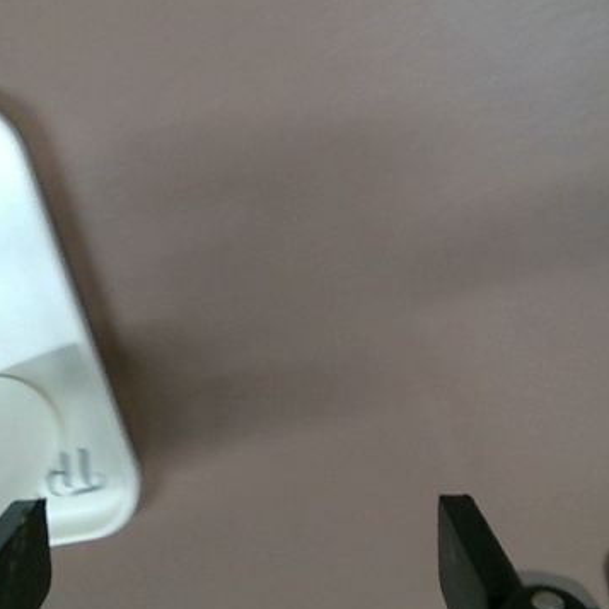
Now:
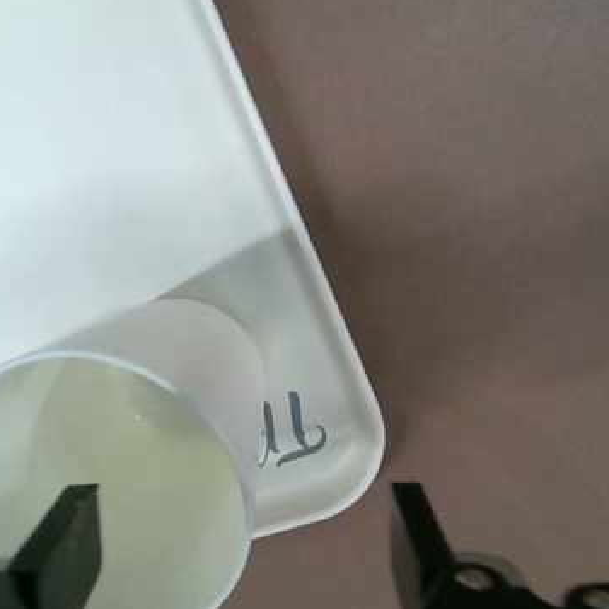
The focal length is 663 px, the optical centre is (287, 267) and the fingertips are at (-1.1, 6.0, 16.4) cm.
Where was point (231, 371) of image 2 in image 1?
[23, 440]
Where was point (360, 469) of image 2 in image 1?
[117, 509]
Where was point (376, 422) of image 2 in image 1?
[130, 479]
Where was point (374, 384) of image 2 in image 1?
[138, 451]
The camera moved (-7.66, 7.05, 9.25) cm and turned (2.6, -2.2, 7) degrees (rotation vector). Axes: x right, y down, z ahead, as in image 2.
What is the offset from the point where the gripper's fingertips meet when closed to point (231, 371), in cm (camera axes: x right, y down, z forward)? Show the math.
In image 1: (23, 440)
Lens distortion: small
With the camera's turn undone = (23, 440) rotated by (-2.6, 2.2, -7) degrees = (73, 499)
Parallax in x = 73 − 231 = -158 px
Pixels from centre = 73 − 287 = -214 px
Depth = (focal length × move right − pixels from centre × move ahead) ÷ parallax = (663 × (-7.66) − (-214) × 9.25) ÷ (-158) = (-5078.58 − (-1979.5)) ÷ (-158) = -3099.08 ÷ (-158) = 19.6 cm
Right of the camera = (x − centre x) × depth ÷ focal length = (231 − 287) × 19.6 ÷ 663 = -1.7 cm
Down from the camera = (y − centre y) × depth ÷ focal length = (371 − 267) × 19.6 ÷ 663 = 3.1 cm
From the fingertips = (right, down, depth) − fingertips = (-1.7, 3.1, 19.6) − (-1.1, 6.0, 16.4) = (-0.6, -2.9, 3.2) cm
Between the fingers? no
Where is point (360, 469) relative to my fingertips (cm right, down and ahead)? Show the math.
In image 1: (117, 509)
Lens distortion: small
With the camera's turn undone = (117, 509) rotated by (-2.6, 2.2, -7) degrees = (174, 559)
Parallax in x = 174 − 360 = -186 px
Pixels from centre = 174 − 287 = -113 px
Depth = (focal length × move right − pixels from centre × move ahead) ÷ parallax = (663 × (-7.66) − (-113) × 9.25) ÷ (-186) = (-5078.58 − (-1045.25)) ÷ (-186) = -4033.33 ÷ (-186) = 21.7 cm
Right of the camera = (x − centre x) × depth ÷ focal length = (360 − 287) × 21.7 ÷ 663 = 2.4 cm
Down from the camera = (y − centre y) × depth ÷ focal length = (469 − 267) × 21.7 ÷ 663 = 6.6 cm
From the fingertips = (right, down, depth) − fingertips = (2.4, 6.6, 21.7) − (-1.1, 6.0, 16.4) = (3.5, 0.6, 5.3) cm
Between the fingers? no
